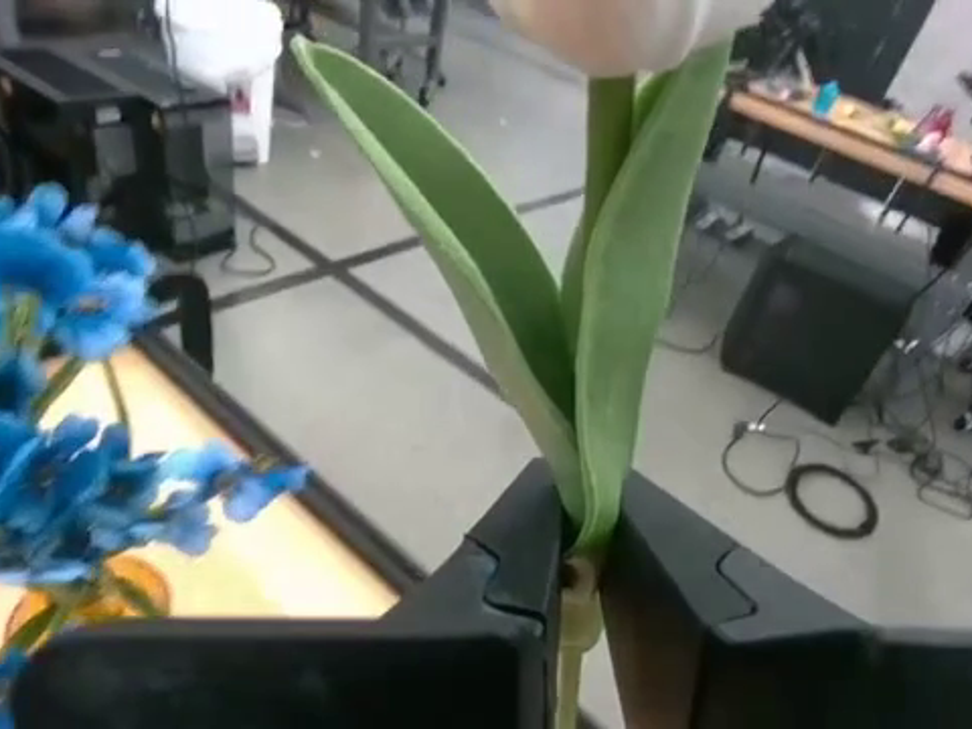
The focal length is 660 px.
Side to side, the width of the blue flower located at (108, 310) is about 3.2cm.
The blue flower located at (108, 310) has a depth from the camera of 21.8cm.
